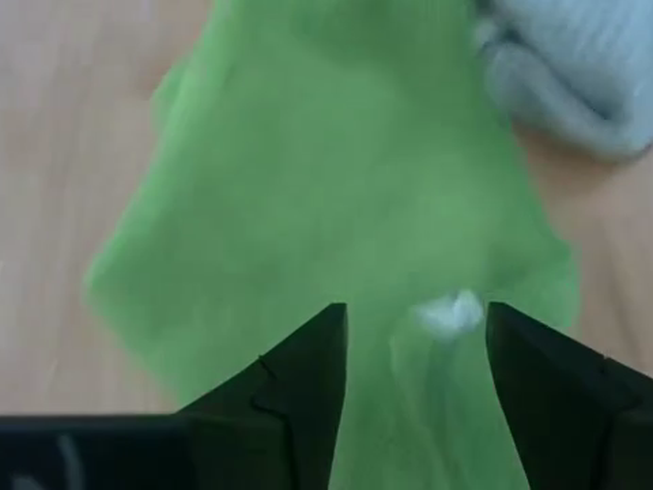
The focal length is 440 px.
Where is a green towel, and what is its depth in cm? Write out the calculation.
Location: (336, 178)
Endpoints: (106, 245), (567, 245)
Apparent size = 567 - 106 = 461 px
Real size ≈ 17.1 cm
Distance = focal length * real size / apparent size = 440 * 17.1 / 461 = 16.3 cm
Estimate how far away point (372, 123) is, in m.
0.176
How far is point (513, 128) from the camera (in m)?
0.185
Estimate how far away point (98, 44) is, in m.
0.191
